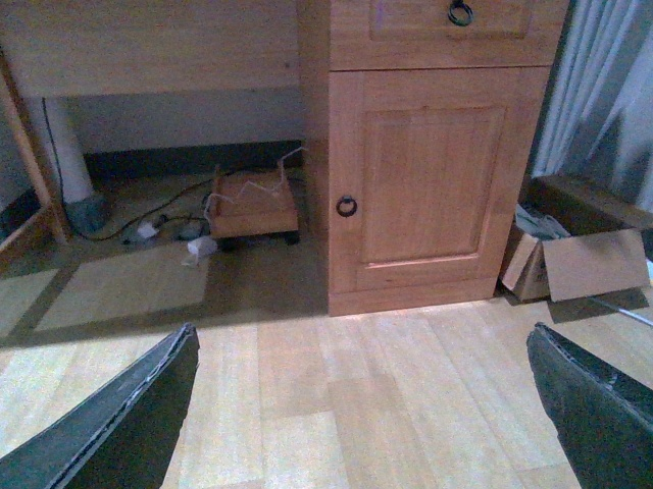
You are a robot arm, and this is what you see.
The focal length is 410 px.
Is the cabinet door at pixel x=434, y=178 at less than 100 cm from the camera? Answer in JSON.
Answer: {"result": true}
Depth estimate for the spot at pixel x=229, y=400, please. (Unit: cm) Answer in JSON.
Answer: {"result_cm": 74.8}
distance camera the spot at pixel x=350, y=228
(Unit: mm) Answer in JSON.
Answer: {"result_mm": 835}
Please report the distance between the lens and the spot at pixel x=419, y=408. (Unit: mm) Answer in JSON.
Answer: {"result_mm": 728}
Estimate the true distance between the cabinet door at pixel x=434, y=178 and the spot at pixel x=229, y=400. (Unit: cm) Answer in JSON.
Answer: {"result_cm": 58.0}
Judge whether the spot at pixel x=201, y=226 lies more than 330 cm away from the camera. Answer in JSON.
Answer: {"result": false}
